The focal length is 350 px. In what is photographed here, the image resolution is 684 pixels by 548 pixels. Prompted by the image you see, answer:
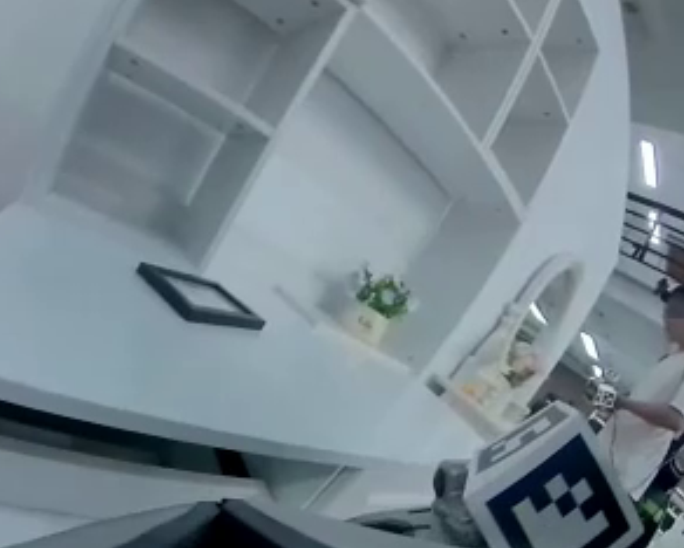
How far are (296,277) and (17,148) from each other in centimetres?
70.0

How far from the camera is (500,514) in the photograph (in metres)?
0.140

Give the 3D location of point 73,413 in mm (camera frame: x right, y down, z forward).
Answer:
(-139, 74, 141)

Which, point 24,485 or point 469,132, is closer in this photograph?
point 24,485

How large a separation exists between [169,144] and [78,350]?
1.904ft

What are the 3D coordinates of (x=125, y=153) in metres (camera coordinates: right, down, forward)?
(-0.402, -0.251, 0.589)

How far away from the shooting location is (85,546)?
51 mm

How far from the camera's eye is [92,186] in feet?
1.863

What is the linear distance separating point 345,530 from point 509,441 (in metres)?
0.141

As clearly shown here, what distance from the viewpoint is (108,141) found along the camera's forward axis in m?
0.563

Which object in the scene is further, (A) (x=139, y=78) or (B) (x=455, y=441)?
(B) (x=455, y=441)

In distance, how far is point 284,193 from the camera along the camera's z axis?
825 millimetres

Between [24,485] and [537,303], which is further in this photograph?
[537,303]

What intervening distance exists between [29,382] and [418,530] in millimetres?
245

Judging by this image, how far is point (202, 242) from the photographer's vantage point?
1.799 ft

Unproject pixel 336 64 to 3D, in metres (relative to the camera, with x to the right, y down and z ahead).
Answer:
(0.009, -0.449, 0.735)

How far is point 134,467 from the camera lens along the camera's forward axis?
0.247m

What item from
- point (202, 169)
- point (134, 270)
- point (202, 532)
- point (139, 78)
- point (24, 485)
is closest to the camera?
point (202, 532)

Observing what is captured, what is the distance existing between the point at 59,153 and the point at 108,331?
1.064 feet

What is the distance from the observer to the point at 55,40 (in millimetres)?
442

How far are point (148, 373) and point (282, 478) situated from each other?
24.1cm

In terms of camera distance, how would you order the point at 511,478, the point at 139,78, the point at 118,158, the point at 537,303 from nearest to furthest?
the point at 511,478, the point at 139,78, the point at 118,158, the point at 537,303

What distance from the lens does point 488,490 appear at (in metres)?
0.143
